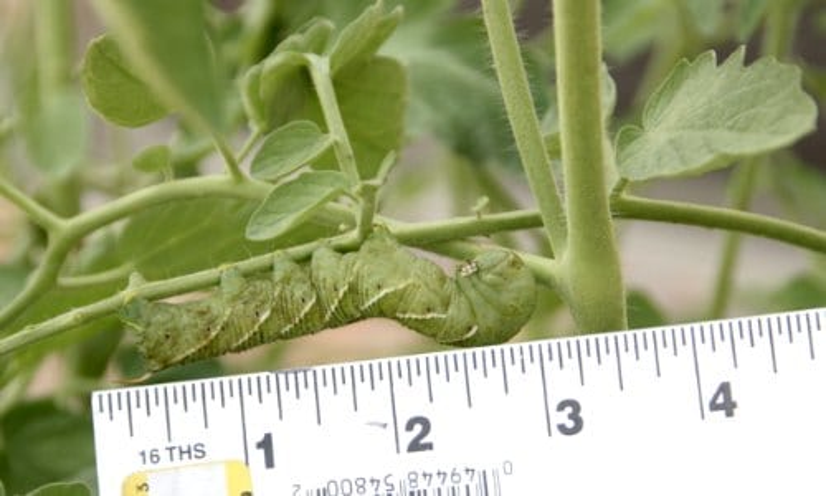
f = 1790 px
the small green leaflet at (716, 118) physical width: 0.019 m.
